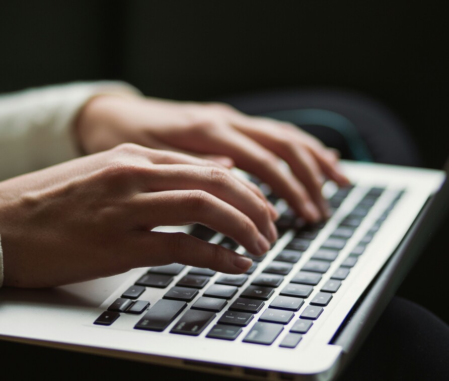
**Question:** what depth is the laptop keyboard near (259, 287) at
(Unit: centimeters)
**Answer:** about 50.9 centimeters

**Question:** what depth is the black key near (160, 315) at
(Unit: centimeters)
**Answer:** about 47.6 centimeters

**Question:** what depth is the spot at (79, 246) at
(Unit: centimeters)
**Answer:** about 50.5 centimeters

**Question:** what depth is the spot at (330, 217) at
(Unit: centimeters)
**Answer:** about 64.1 centimeters

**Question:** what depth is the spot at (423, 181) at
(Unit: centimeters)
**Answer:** about 69.4 centimeters

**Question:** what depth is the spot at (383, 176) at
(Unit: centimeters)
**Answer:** about 72.0 centimeters

